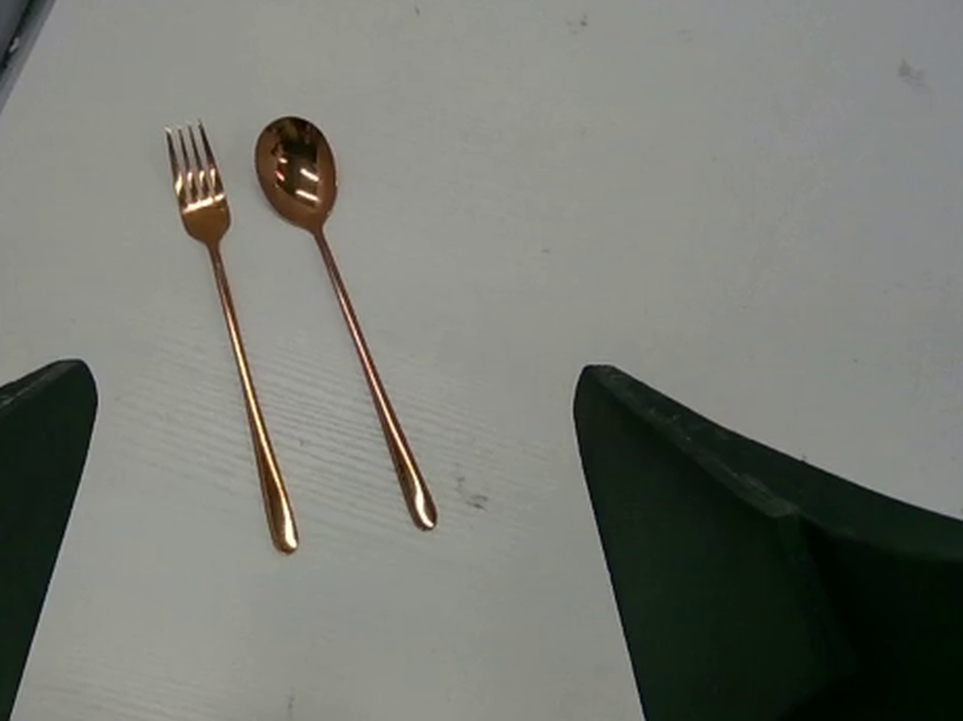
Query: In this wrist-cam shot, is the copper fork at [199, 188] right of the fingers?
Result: no
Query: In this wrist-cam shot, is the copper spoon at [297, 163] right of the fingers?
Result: no
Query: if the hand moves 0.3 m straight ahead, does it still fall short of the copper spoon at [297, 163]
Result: no
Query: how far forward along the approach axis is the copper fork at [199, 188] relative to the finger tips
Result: 211 mm
